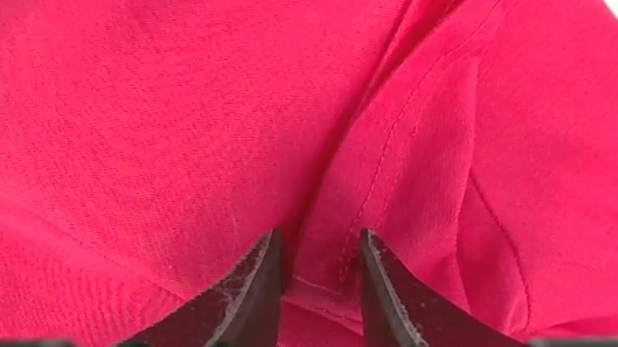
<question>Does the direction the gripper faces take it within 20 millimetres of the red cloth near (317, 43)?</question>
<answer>no</answer>
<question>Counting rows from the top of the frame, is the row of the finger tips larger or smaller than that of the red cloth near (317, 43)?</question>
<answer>Larger.</answer>
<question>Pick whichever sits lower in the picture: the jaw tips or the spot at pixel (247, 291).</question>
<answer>The spot at pixel (247, 291).</answer>
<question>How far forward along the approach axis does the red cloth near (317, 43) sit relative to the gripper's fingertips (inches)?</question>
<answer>Approximately 1.8 inches.</answer>
